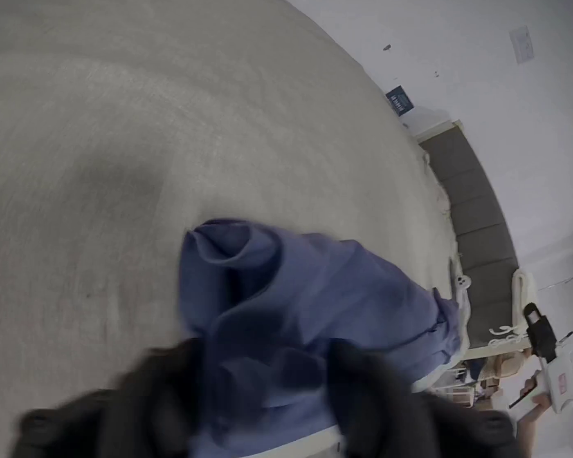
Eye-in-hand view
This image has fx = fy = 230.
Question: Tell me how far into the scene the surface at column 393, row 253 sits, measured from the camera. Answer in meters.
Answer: 0.310 m

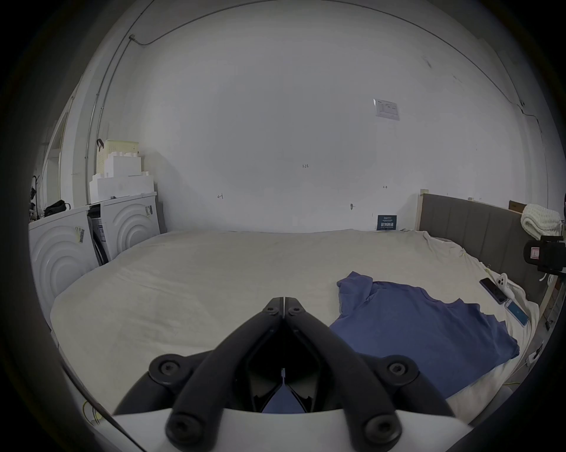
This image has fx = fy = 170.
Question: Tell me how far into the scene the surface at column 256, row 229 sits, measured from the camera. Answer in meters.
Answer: 1.244 m

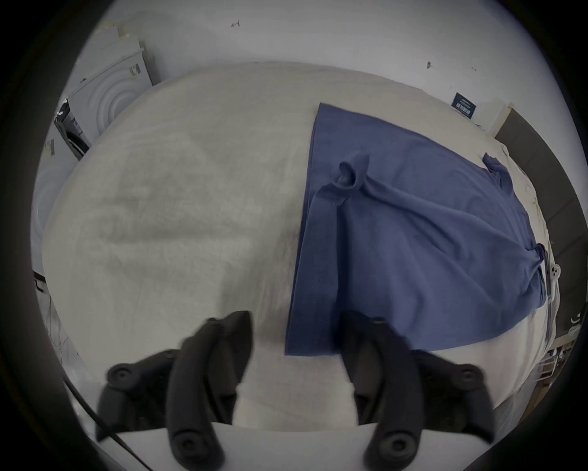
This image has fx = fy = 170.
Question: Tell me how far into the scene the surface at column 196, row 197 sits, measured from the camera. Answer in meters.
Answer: 0.158 m

